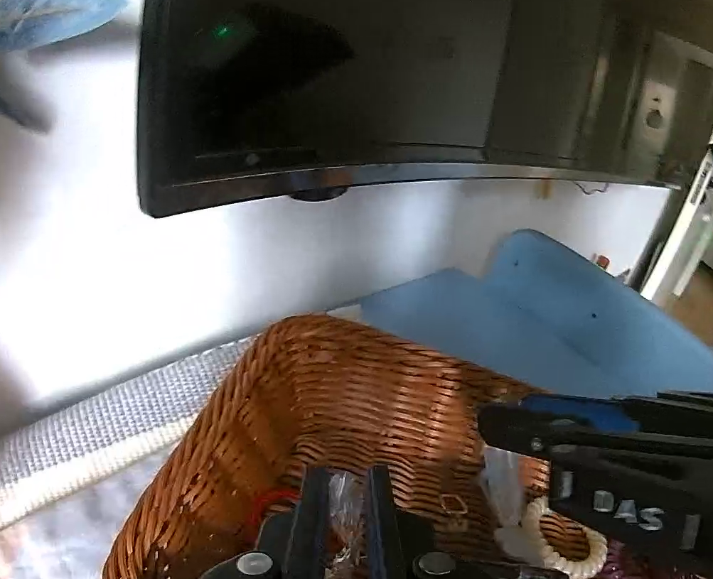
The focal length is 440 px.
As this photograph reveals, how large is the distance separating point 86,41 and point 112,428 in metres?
0.201

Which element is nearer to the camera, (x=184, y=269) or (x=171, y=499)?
(x=171, y=499)

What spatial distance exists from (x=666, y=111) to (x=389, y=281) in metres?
0.385

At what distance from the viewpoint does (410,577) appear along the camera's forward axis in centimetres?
7.1

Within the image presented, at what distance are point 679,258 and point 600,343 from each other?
1.493m

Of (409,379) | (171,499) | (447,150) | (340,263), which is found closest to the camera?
(171,499)

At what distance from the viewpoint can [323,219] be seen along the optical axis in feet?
0.997

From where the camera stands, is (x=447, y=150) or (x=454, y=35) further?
(x=447, y=150)

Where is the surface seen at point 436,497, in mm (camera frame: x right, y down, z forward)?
(43, 108, 209)

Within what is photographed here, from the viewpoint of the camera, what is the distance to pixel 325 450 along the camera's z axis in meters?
0.224

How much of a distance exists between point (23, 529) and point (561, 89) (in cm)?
36.8

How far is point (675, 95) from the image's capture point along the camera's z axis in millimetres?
386

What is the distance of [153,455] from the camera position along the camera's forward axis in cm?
20.5

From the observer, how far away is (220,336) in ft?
0.960

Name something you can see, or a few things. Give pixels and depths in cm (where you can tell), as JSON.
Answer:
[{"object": "wicker basket", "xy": [288, 388], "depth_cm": 22.2}, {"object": "crinkled clear packet", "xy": [345, 521]}]

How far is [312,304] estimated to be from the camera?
1.130ft

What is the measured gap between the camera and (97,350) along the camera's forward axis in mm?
226

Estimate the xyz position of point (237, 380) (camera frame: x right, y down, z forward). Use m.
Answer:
(-0.053, 0.040, 0.188)
